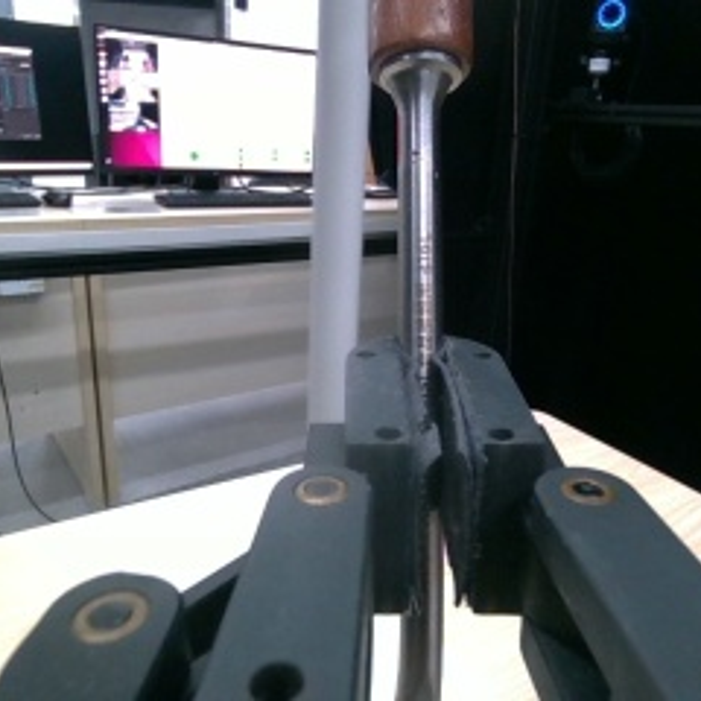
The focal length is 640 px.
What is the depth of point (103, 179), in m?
1.64
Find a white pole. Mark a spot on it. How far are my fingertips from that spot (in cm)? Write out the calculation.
Where the fingertips would meet: pixel (414, 392), depth ≈ 11.4 cm
White pole: pixel (340, 220), depth ≈ 22.6 cm
Ahead = object depth - fingertip depth = 22.6 - 11.4 = 11.2 cm
Right of the fingertips ≈ -1.7 cm
Down from the fingertips ≈ -5.4 cm
Distance = √(ahead² + right² + down²) = √(11.2² + (-1.7)² + (-5.4)²) = 12.5 cm
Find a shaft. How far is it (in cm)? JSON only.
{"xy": [416, 220], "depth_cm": 11.1}
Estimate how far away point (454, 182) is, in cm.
144.0
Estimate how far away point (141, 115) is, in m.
1.61
